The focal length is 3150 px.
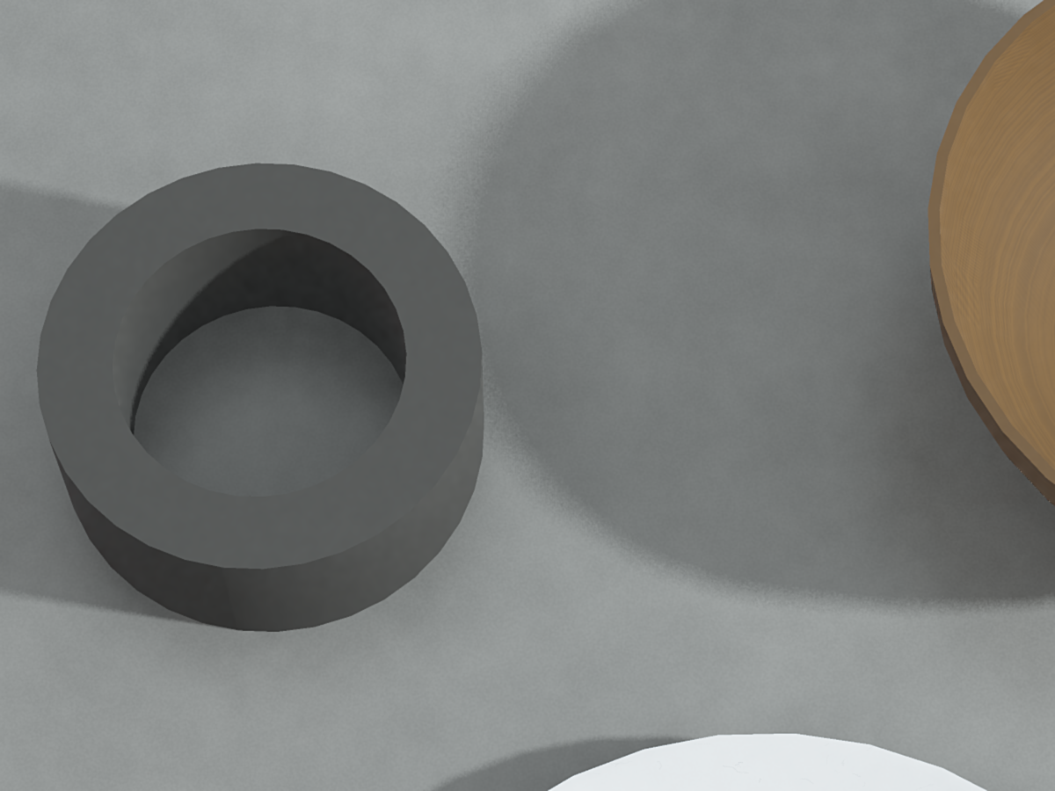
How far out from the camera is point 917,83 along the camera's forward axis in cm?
90.1

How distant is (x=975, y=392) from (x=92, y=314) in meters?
0.228

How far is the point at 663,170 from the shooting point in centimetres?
89.0

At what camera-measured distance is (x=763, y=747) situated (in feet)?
2.637

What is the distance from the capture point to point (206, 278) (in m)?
0.846

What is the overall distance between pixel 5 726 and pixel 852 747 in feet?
0.724

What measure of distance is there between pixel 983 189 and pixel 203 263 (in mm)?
210

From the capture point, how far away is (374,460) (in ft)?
2.633

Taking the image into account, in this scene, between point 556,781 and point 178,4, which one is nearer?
point 556,781

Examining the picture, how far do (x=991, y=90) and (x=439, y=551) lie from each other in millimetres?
191

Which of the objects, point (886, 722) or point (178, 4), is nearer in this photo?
point (886, 722)

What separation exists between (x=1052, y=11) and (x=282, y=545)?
0.247m

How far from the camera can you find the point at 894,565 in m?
0.842

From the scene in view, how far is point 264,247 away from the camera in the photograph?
0.839 metres

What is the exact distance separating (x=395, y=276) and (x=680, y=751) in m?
0.144

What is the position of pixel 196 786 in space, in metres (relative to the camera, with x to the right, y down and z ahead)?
(-0.086, 0.102, 0.818)

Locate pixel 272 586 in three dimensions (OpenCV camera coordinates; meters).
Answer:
(-0.065, 0.049, 0.803)

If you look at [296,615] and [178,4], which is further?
[178,4]

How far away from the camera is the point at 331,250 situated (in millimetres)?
831

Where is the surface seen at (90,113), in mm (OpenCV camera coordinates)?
(-124, -80, 897)

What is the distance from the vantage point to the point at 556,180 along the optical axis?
889 millimetres
